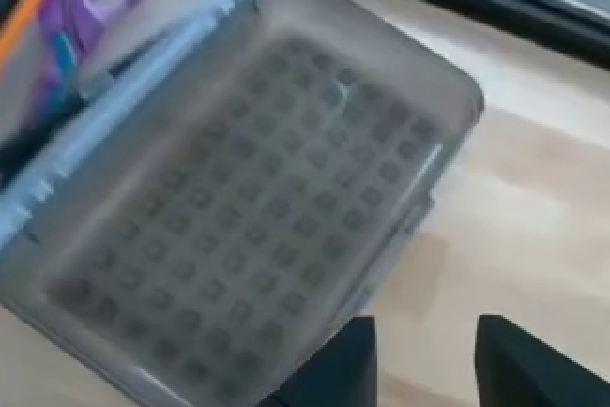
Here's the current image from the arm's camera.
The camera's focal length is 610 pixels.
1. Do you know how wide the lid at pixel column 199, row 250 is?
Roughly 5.5 in.
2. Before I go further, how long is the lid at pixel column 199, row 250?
Maybe 9.3 in.
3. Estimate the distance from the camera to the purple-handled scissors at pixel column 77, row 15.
About 12.5 in from the camera.
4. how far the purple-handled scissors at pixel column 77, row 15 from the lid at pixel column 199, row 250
It's about 5.7 in.
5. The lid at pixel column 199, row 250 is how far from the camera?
11.6 in, roughly.
